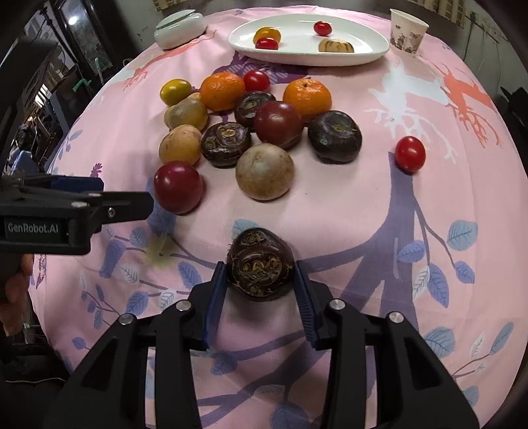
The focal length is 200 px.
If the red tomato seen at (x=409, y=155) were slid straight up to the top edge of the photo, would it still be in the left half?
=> no
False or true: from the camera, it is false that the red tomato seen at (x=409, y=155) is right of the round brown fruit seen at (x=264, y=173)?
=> false
